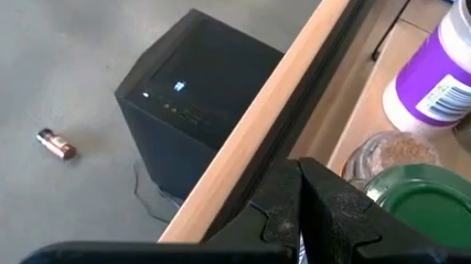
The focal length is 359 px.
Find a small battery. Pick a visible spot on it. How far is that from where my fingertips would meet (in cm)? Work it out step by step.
Where the fingertips would meet: at (294, 173), depth ≈ 11.0 cm
Small battery: at (55, 143), depth ≈ 92.7 cm
Ahead = object depth - fingertip depth = 92.7 - 11.0 = 81.7 cm
Right of the fingertips ≈ -54.7 cm
Down from the fingertips ≈ 6.6 cm
Straight-line distance = √(ahead² + right² + down²) = √(81.7² + (-54.7)² + 6.6²) = 98.5 cm
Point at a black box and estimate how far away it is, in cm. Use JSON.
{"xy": [195, 90], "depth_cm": 54.5}
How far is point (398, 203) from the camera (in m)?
0.12
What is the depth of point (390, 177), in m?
0.12
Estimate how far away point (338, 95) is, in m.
0.26
